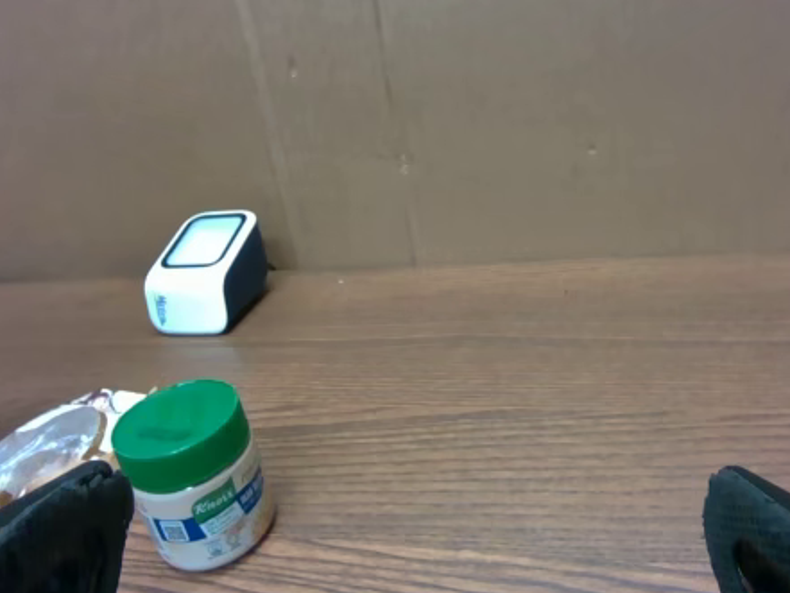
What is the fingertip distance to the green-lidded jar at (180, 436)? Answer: 9.3 inches away.
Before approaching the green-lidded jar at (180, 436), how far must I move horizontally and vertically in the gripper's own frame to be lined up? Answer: Go 5.0 inches left and 4.8 inches down.
